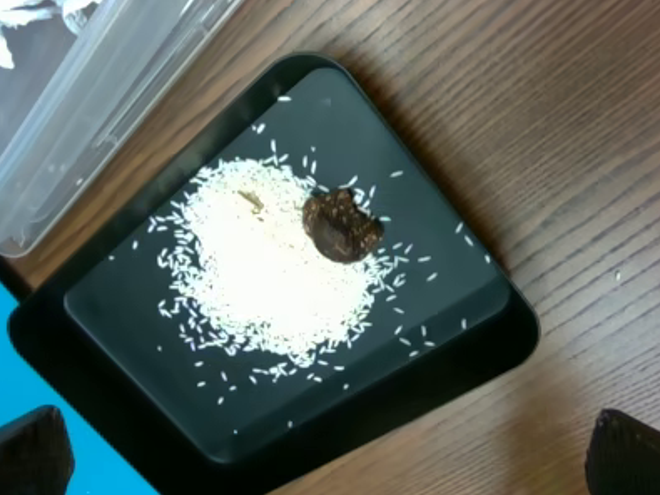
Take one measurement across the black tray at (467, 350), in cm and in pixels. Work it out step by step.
True size ≈ 19.9 cm
Edge pixels: (155, 176), (365, 443)
Size in the image = √((365 − 155)² + (443 − 176)²) = 340 px
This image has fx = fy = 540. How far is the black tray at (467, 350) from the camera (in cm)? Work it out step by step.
Depth = focal length × true size / size in the image = 540 × 19.9 / 340 = 31.6 cm
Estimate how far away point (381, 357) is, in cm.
32.8
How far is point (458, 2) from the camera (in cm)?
25.0
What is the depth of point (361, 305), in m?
0.317
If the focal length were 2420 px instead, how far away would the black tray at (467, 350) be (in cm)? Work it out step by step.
Depth = focal length × true size / size in the image = 2420 × 19.9 / 340 = 141.6 cm
